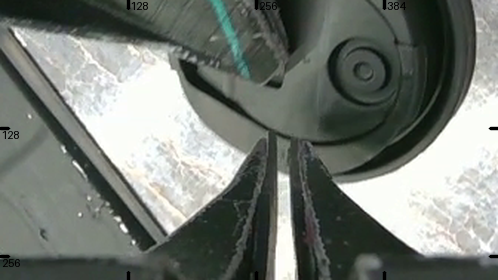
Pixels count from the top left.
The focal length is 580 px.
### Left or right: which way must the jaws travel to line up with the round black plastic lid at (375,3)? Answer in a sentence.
In this image, the round black plastic lid at (375,3) sits on the gripper's right.

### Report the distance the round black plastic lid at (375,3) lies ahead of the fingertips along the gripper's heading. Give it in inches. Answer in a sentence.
Along the tool axis, the round black plastic lid at (375,3) sits beyond the tool tip by 0.8 inches.

